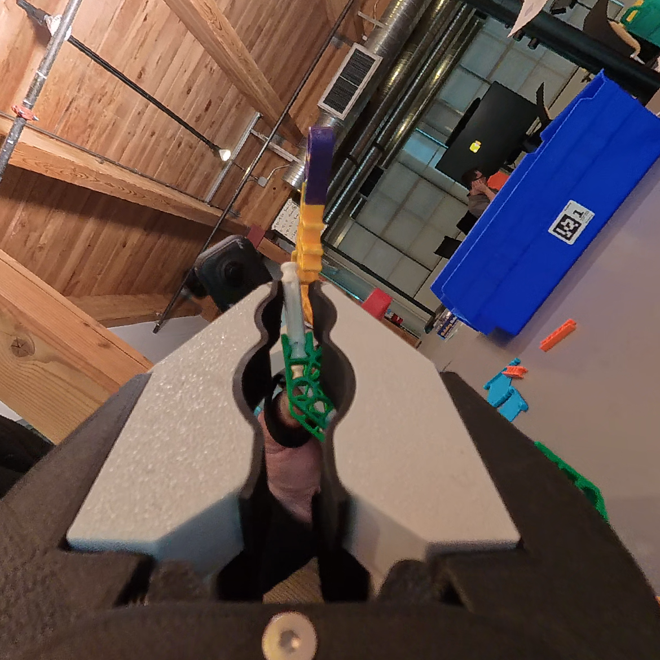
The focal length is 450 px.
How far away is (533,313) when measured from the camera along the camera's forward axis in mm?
544

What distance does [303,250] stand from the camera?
14.3 cm

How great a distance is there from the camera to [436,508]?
0.227ft

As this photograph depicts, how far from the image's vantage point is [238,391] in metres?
0.088

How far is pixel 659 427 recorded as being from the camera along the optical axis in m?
0.242

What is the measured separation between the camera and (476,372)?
0.604 meters

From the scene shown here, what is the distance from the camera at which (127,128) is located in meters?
3.252

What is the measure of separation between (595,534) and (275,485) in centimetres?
23.9

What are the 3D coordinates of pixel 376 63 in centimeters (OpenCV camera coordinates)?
(43.6, -261.2, 451.0)

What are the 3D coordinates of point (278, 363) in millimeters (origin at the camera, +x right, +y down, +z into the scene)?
(-25, 16, 210)

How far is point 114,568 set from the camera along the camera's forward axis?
0.190 ft

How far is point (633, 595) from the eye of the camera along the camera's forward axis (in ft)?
0.200

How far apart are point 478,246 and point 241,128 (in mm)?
4726

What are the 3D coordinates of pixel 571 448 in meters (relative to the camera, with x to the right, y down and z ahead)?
(0.150, 0.075, 0.299)
